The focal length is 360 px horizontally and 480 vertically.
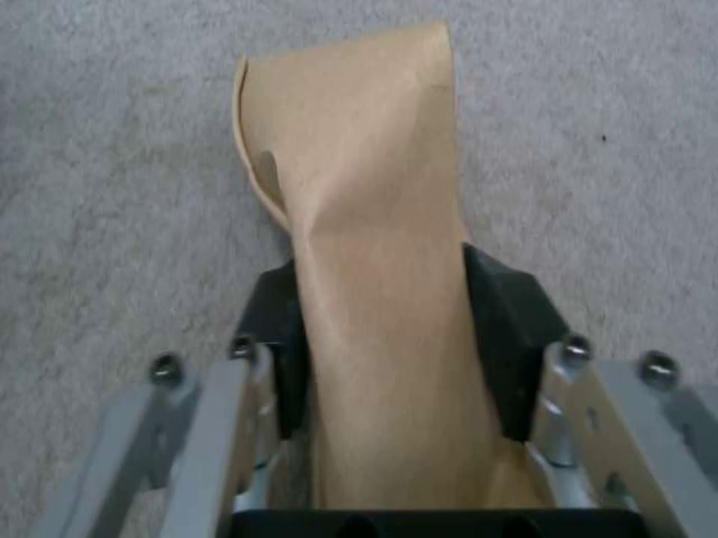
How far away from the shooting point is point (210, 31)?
0.564 feet

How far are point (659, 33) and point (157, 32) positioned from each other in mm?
261

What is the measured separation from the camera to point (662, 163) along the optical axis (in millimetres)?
177

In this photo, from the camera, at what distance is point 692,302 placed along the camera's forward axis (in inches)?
6.25

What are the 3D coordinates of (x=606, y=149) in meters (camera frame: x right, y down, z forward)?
(0.121, -0.044, 0.176)

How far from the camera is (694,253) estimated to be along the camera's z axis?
165 mm

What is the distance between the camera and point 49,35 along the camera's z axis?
159 millimetres

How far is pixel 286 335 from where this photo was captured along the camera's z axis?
0.092 metres

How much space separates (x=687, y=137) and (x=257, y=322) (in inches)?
8.66

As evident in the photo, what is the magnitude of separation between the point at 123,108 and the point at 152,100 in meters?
0.012

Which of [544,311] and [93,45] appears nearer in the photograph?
[544,311]

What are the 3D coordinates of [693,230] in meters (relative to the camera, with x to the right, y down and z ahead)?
(0.156, -0.014, 0.169)

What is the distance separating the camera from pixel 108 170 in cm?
14.2

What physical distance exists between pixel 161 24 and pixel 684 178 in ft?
0.846

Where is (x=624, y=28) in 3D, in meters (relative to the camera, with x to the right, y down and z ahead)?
(0.146, -0.099, 0.198)

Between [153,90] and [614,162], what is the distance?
21.4 centimetres

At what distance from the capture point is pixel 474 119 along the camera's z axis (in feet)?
0.562

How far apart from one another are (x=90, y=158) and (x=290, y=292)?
10.3 cm

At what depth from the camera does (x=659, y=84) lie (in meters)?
0.190
